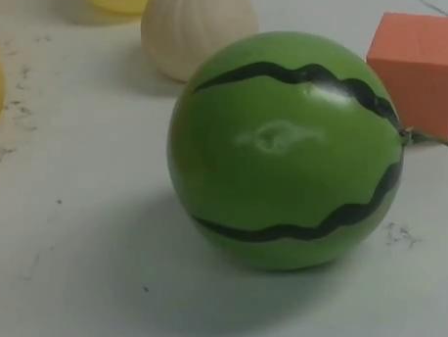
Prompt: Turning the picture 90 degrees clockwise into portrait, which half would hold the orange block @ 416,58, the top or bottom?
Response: bottom

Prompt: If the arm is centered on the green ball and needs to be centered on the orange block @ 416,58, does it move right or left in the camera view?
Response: right

